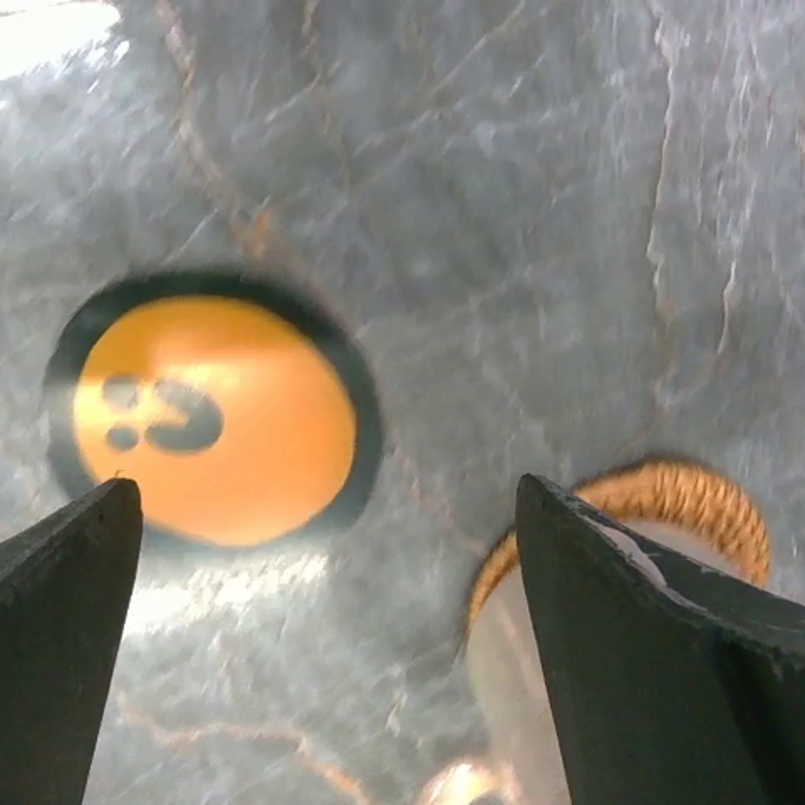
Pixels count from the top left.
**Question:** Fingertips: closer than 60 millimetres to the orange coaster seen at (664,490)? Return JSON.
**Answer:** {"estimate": false}

